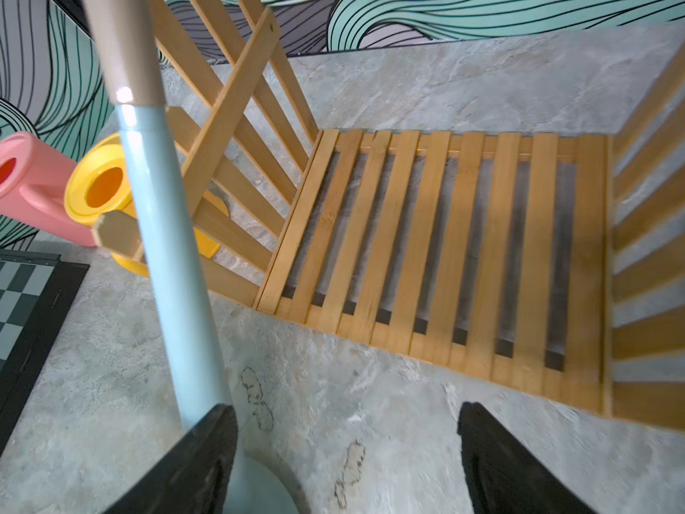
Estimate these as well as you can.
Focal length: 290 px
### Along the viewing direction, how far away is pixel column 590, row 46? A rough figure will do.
Roughly 30 cm

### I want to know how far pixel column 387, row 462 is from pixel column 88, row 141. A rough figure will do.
Roughly 71 cm

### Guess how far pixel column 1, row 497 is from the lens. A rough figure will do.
Roughly 30 cm

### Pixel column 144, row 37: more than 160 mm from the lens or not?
No

